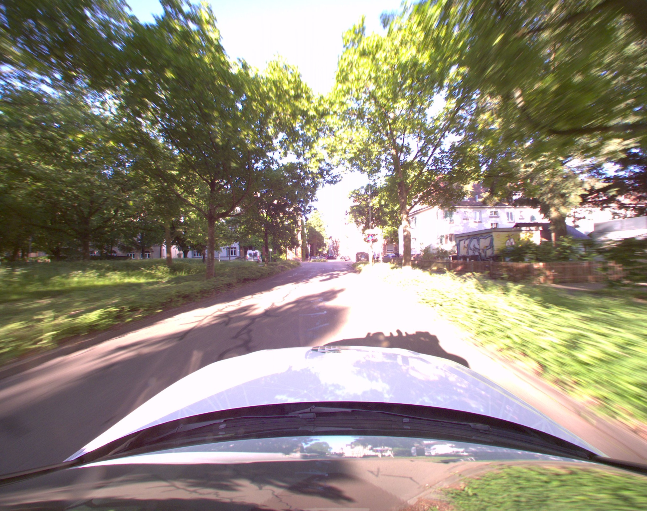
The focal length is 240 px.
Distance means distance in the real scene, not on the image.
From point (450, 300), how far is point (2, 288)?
14.6 metres

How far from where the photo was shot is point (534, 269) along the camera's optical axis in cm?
940

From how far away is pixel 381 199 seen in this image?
43.0 feet

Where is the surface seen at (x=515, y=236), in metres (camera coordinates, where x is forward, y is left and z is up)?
(15.78, -12.20, 1.15)

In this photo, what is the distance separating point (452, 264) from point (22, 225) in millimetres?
30179

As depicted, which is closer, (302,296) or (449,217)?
(302,296)

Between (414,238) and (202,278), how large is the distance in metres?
28.3

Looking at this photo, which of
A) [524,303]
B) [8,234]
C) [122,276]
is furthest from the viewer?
[8,234]

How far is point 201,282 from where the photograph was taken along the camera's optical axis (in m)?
10.8

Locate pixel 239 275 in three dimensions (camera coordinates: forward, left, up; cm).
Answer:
(1323, 486, -117)

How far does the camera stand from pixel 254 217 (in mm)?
19408

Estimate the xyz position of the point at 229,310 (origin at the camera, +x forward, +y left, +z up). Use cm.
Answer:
(740, 302, -169)

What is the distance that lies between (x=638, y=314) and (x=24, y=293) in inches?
606

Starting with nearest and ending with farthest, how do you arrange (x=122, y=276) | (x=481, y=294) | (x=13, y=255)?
(x=481, y=294)
(x=122, y=276)
(x=13, y=255)

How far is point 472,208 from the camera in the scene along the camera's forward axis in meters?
29.0

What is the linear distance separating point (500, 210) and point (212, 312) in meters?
33.8

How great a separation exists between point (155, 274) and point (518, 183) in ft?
64.0

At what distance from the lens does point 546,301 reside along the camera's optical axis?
4362 millimetres

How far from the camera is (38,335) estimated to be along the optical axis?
13.5ft

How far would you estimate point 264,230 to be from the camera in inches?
977

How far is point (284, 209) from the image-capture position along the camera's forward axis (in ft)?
73.1

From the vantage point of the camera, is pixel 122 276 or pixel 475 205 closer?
pixel 122 276

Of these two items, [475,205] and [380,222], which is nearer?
[380,222]
